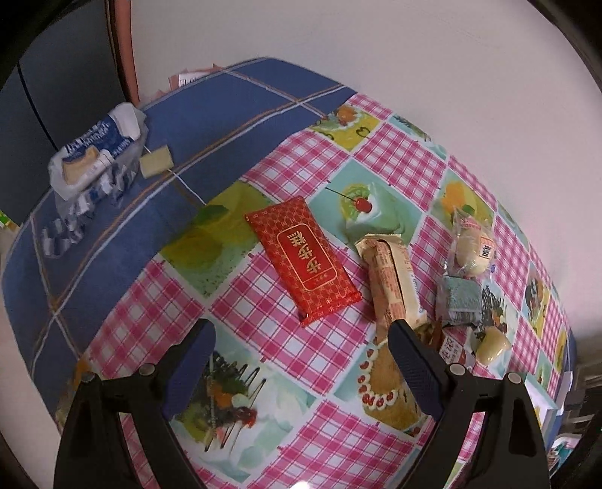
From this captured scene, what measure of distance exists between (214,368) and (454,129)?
0.476 m

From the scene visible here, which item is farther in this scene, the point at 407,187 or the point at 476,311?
the point at 407,187

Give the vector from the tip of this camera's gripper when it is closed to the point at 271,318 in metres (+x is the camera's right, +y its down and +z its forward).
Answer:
(-0.024, 0.016, 0.059)

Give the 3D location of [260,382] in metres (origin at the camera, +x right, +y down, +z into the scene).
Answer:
(-0.032, 0.102, 0.168)

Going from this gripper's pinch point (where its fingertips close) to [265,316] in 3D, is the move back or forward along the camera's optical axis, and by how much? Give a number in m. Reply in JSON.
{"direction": "forward", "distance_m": 0.059}

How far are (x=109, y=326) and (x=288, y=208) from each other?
0.212 m

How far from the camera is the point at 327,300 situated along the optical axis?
0.190m

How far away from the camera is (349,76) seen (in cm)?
34.0

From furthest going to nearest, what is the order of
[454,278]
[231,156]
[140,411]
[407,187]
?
[407,187]
[231,156]
[454,278]
[140,411]

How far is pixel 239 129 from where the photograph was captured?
26.6cm

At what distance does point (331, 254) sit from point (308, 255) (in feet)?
0.067

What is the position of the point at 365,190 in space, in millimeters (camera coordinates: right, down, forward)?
(78, -80, 260)

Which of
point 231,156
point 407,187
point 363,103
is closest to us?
point 231,156

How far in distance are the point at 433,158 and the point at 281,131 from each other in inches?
9.52

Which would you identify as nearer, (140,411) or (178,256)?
(140,411)

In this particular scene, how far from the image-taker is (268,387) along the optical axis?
16.7 centimetres

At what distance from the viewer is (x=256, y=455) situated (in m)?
0.141

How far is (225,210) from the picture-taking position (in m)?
0.218

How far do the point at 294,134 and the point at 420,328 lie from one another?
279 millimetres

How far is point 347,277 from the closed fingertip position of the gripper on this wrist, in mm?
85

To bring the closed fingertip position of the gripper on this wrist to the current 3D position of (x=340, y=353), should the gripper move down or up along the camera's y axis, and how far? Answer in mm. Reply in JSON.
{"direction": "down", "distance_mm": 49}

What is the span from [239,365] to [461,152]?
45.8 cm

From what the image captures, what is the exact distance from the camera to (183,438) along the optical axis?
0.439 ft

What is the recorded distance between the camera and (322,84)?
35.2 cm

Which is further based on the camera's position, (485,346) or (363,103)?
(363,103)

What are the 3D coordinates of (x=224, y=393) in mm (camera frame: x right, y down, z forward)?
(-62, 110, 158)

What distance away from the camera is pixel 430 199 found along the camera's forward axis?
278 millimetres
